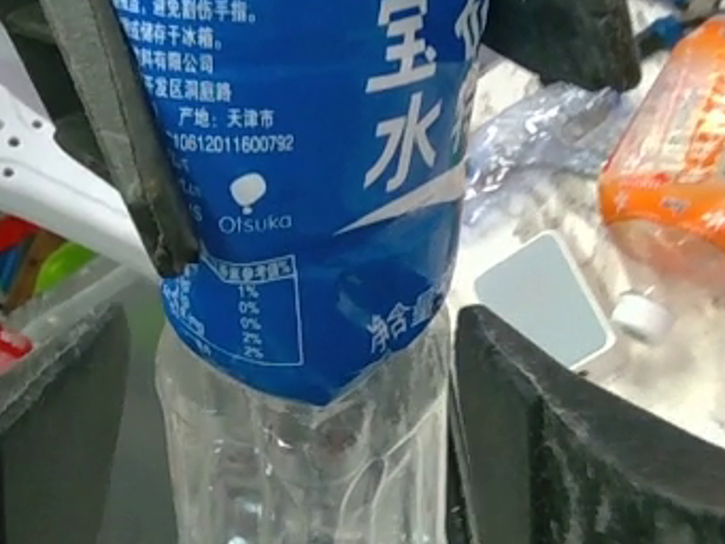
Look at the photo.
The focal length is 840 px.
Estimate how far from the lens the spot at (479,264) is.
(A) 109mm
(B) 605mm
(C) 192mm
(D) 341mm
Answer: B
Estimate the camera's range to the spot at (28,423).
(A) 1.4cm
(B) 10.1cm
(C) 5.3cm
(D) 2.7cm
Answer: B
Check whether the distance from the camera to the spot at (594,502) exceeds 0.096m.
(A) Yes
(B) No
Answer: B
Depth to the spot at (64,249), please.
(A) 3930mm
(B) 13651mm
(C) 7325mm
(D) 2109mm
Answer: D
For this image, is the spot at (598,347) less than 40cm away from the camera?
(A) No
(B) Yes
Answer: A
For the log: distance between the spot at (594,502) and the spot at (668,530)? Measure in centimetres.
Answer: 1.6cm.
